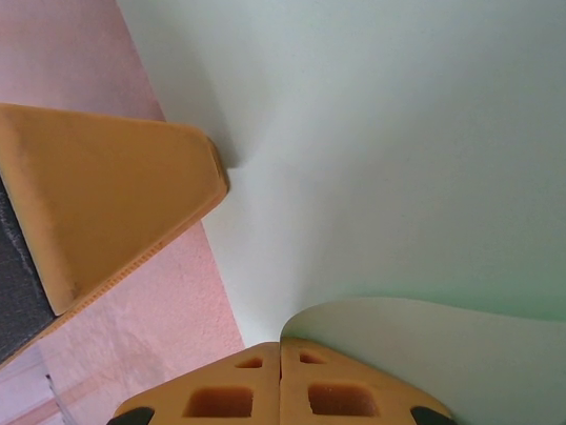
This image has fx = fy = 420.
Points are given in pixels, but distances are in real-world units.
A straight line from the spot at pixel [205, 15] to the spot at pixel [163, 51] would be 0.8 inches long.
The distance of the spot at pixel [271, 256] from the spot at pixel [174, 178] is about 1.1 inches.
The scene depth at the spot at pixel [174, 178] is 3.2 inches.
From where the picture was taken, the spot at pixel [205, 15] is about 3.3 inches away.
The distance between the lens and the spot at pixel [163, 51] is 3.9 inches.
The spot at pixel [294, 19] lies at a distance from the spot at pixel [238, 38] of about 0.6 inches.
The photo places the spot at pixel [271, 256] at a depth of 3.7 inches.
